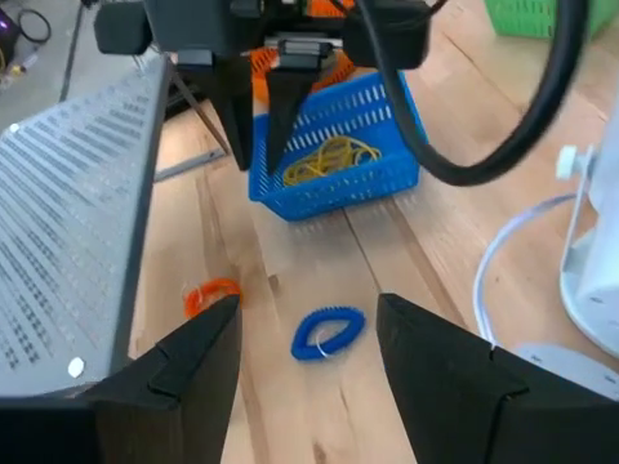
Q1. Give the depth of the surface at <52, 74> relative to the camera. (in cm)
A1. The distance from the camera to the surface at <52, 74> is 317.6 cm.

Q2. Depth of the surface at <372, 262> from the viewer, in cm?
A2. The surface at <372, 262> has a depth from the camera of 35.1 cm.

Q3. Could you estimate how far the surface at <243, 215> is from the camera, in cm?
A3. Measured from the camera, the surface at <243, 215> is 43.1 cm away.

Q4. How far is the surface at <283, 96> to the surface at <326, 437>, in cm?
A4. The 3D distance between the surface at <283, 96> and the surface at <326, 437> comes to 22.6 cm.

Q5. How long would a straight line from the surface at <26, 90> to the surface at <372, 262> be, in cm?
A5. The direct distance between the surface at <26, 90> and the surface at <372, 262> works out to 387.5 cm.

Q6. Pick the nearer of the surface at <283, 96> and the surface at <26, 90>.
A6. Of the surface at <283, 96> and the surface at <26, 90>, the lower depth value goes to the surface at <283, 96>.

Q7. Report the depth value at the surface at <18, 114>. (in cm)
A7. The surface at <18, 114> is at a depth of 301.0 cm.

Q8. Give me the range from the camera to the surface at <326, 437>. (in cm)
A8. Relative to the camera, the surface at <326, 437> sits at a depth of 28.7 cm.

